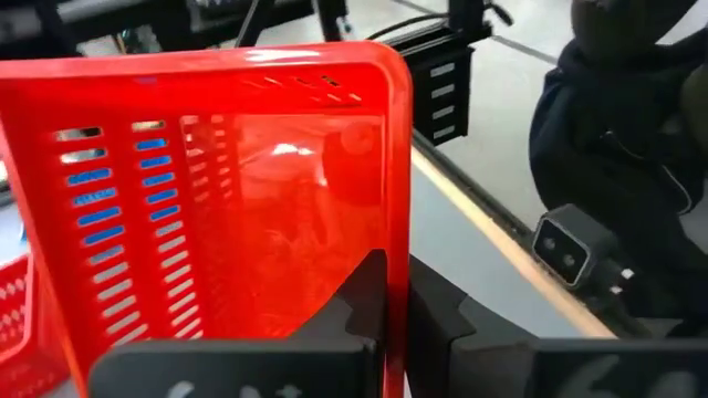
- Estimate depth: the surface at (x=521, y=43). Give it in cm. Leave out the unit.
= 243.9
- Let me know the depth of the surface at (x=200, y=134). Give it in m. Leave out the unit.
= 0.165
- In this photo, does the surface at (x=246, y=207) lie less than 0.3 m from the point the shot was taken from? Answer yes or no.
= yes
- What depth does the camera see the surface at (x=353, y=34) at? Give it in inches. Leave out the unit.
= 21.2
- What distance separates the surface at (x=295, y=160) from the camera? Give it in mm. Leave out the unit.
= 167
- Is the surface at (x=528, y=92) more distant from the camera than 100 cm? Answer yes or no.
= yes
